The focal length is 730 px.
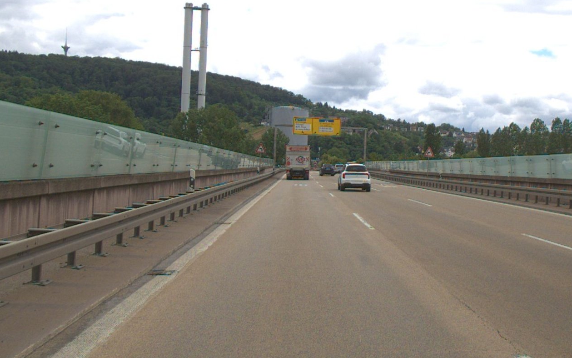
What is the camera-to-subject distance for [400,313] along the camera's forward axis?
25.5 feet

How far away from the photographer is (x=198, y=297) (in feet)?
28.3

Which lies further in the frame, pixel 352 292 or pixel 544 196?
pixel 544 196

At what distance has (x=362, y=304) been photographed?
828 centimetres

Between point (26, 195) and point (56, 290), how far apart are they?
2.41 meters

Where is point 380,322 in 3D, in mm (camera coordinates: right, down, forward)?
(943, 1359, 7285)

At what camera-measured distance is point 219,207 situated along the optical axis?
83.8 feet

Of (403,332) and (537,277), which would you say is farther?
(537,277)

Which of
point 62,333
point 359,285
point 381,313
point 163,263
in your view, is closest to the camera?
point 62,333

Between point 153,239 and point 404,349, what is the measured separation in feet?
29.0

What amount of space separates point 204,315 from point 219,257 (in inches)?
184

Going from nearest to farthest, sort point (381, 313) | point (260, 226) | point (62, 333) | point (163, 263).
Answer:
point (62, 333)
point (381, 313)
point (163, 263)
point (260, 226)

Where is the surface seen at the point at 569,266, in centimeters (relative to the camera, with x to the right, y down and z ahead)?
(457, 135, 1169)

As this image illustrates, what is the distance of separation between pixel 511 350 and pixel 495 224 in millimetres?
14481

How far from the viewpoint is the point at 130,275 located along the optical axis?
32.2ft

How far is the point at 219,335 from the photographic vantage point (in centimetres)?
683

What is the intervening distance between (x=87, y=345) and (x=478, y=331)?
3548mm

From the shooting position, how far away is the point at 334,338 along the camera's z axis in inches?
262

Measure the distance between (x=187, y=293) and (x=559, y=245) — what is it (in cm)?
899

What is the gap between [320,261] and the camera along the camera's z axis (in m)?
11.9

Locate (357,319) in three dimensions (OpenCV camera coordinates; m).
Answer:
(0.73, 1.35, 7.41)

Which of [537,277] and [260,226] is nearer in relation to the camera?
[537,277]

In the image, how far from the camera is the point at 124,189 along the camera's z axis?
655 inches
